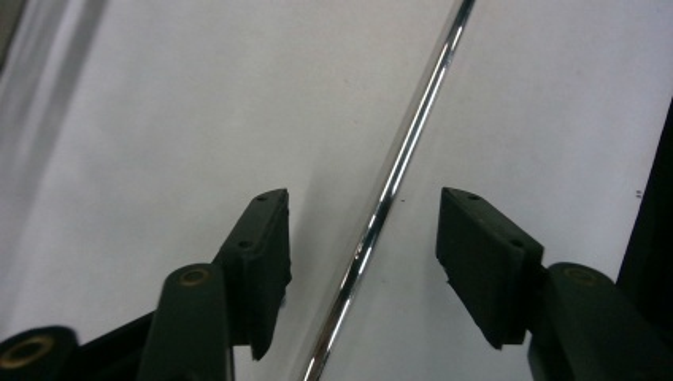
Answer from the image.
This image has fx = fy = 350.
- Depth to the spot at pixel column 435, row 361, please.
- About 13.1 centimeters.
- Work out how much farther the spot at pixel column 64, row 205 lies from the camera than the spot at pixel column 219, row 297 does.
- About 6.8 centimeters.
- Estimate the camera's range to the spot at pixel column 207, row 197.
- About 12.9 centimeters.
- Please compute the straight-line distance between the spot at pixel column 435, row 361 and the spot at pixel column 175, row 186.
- About 11.9 centimeters.
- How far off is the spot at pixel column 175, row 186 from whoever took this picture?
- About 12.9 centimeters.
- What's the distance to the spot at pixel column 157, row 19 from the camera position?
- About 12.9 centimeters.
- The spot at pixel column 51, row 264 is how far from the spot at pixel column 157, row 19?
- About 10.0 centimeters.
